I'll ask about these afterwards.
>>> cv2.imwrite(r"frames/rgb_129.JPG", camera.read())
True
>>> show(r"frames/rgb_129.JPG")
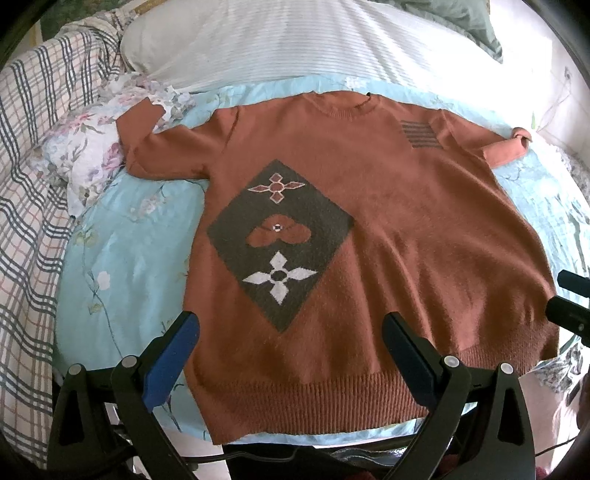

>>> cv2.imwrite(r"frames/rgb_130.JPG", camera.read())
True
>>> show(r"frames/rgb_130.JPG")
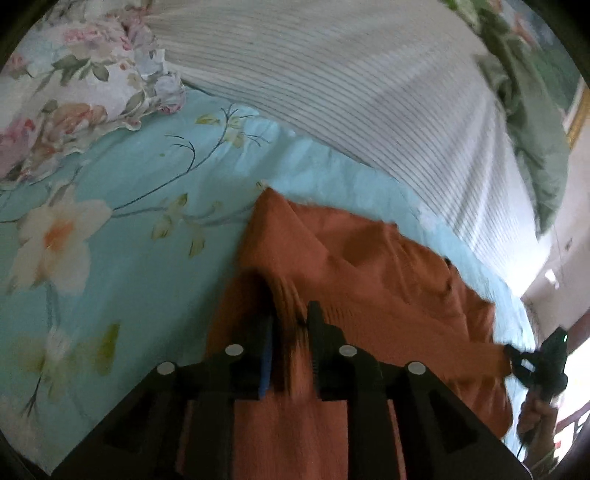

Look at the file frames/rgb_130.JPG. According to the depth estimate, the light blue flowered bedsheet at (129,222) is 0.15 meters from the camera.
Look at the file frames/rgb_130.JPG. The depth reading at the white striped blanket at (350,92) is 0.26 meters.
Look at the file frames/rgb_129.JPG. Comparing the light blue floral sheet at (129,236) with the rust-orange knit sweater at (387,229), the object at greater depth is the light blue floral sheet.
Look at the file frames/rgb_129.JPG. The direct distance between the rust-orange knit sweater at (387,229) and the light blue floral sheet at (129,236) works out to 0.40 meters.
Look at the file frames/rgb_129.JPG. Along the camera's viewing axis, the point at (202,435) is 0.16 meters out.
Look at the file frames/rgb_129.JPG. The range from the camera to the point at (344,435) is 0.16 meters.
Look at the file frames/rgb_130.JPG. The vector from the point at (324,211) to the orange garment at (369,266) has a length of 0.07 meters.
